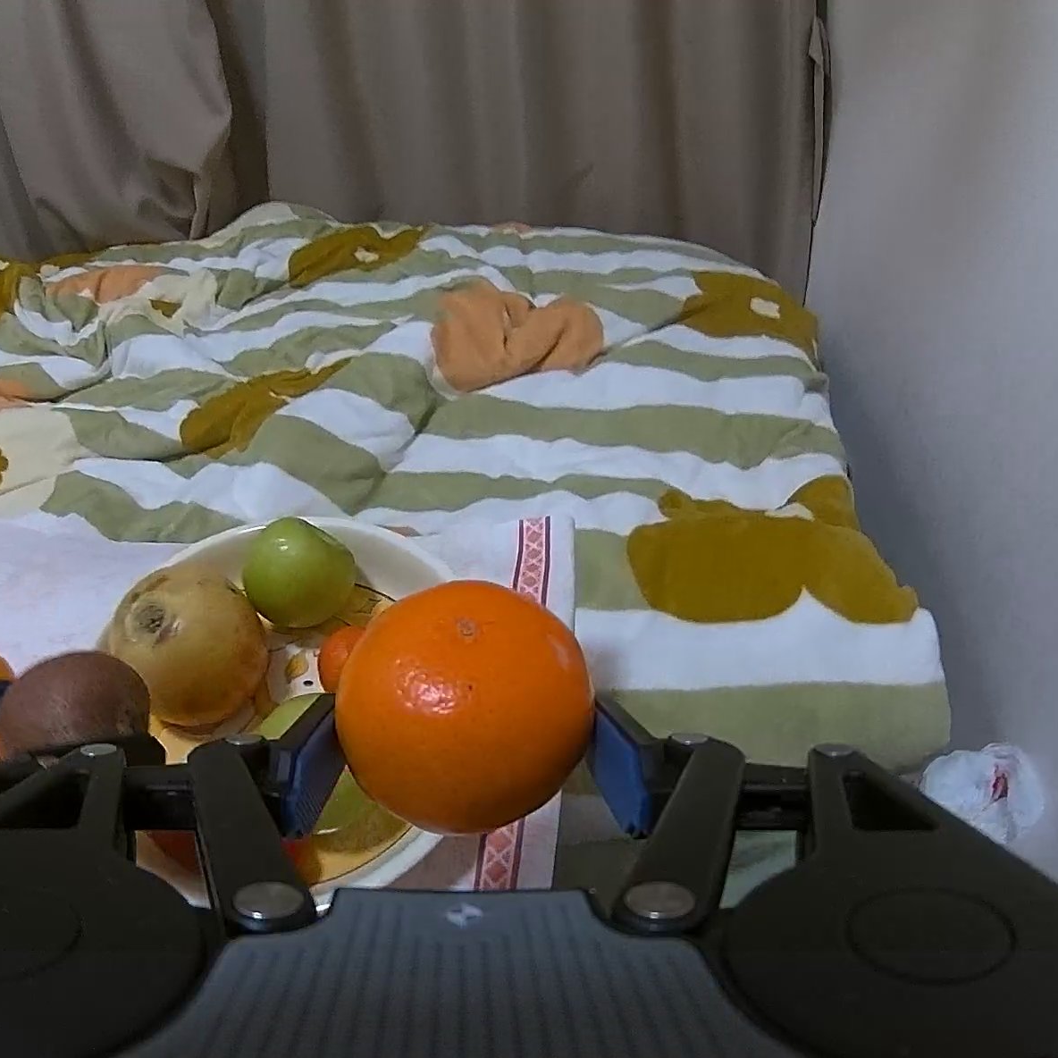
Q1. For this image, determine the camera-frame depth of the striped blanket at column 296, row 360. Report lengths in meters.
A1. Approx. 0.843 meters.

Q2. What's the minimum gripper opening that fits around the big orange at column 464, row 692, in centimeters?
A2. Approx. 4.8 centimeters.

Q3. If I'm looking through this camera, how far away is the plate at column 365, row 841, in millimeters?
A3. Approx. 248 millimeters.

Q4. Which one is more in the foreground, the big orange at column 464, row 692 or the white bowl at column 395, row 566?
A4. The big orange.

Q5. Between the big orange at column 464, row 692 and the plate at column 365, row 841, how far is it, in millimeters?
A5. Approx. 165 millimeters.

